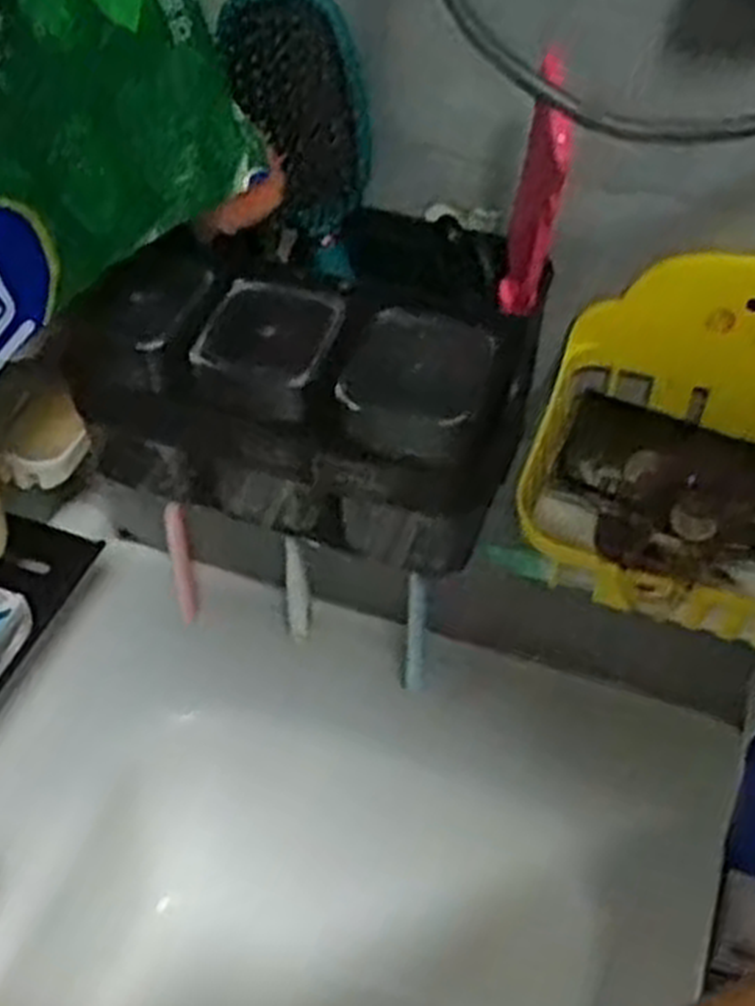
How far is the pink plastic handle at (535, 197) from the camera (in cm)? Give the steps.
Edge pixels: (559, 53), (506, 314)
Real size ~ 10.9 cm
Size in the image = sqrt((559 - 506)**2 + (314 - 53)**2) = 266 px
Focal length ~ 1150 px
Distance from the camera = focal length * real size / size in the image = 1150 * 10.9 / 266 = 47.1 cm
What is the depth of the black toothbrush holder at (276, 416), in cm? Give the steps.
Edge pixels: (81, 301), (523, 435)
Real size ~ 23.5 cm
Size in the image = sqrt((523 - 81)**2 + (435 - 301)**2) = 462 px
Distance from the camera = focal length * real size / size in the image = 1150 * 23.5 / 462 = 58.5 cm
